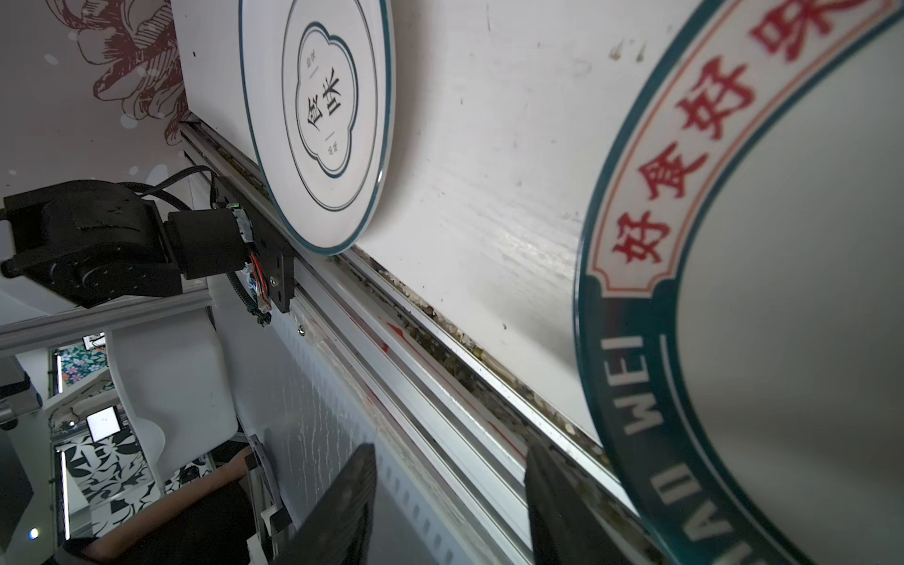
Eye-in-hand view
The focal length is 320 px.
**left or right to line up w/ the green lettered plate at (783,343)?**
Right.

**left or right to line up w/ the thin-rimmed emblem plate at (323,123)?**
Left.

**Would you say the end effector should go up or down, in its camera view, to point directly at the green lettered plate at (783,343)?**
Up in the wrist-cam view.

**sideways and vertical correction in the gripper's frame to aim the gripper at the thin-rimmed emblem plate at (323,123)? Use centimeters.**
You'd move 7.4 cm left and 7.9 cm up.

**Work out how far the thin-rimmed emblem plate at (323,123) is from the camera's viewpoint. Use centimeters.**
Somewhere near 19.2 cm.

